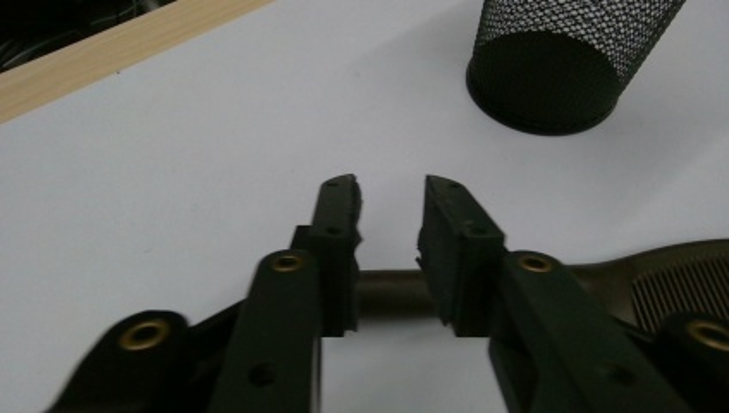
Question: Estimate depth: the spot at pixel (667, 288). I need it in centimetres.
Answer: Around 14.4 centimetres

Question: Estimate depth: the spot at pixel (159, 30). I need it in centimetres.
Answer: Around 30.4 centimetres

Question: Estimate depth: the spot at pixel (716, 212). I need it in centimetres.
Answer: Around 16.9 centimetres

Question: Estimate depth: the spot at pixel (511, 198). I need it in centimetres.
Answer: Around 17.8 centimetres

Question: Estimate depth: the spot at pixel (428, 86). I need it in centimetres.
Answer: Around 22.1 centimetres

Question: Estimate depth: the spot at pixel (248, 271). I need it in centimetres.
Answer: Around 16.6 centimetres

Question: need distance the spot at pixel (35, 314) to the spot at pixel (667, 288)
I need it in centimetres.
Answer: Around 26.4 centimetres

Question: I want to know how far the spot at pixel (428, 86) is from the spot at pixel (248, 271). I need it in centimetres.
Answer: Around 14.5 centimetres

